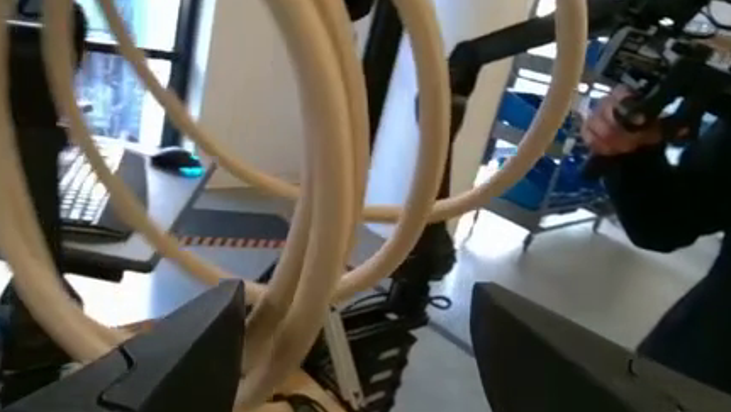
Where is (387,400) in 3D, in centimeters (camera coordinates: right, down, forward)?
(3.5, 33.5, 94.9)

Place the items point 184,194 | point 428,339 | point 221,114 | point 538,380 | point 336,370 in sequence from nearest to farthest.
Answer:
point 538,380 < point 336,370 < point 184,194 < point 428,339 < point 221,114

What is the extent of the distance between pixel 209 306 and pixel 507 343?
4.9 centimetres

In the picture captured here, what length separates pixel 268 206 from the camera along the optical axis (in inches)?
143.31

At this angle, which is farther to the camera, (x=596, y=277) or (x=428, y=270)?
(x=596, y=277)

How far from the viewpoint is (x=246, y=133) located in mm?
3529

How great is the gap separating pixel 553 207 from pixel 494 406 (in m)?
4.263

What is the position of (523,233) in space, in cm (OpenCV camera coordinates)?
(119.9, 21.1, 438.5)

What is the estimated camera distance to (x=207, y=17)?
3.181 m

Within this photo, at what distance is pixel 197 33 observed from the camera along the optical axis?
329.8 centimetres

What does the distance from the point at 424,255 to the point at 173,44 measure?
2.931 m

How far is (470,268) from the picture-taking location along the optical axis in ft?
11.517

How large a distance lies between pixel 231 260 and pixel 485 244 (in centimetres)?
192.9

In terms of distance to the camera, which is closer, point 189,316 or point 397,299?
point 189,316

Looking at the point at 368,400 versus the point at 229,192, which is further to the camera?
the point at 229,192

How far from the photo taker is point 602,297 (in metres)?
3.639

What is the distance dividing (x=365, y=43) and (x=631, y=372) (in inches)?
24.12

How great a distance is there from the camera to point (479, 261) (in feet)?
12.028

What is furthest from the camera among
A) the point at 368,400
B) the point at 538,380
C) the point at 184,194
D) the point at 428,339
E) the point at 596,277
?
the point at 596,277

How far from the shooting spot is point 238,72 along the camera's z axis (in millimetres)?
3334

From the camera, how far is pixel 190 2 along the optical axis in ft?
10.807

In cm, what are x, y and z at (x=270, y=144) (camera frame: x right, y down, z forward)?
(-64.5, -41.0, 365.4)
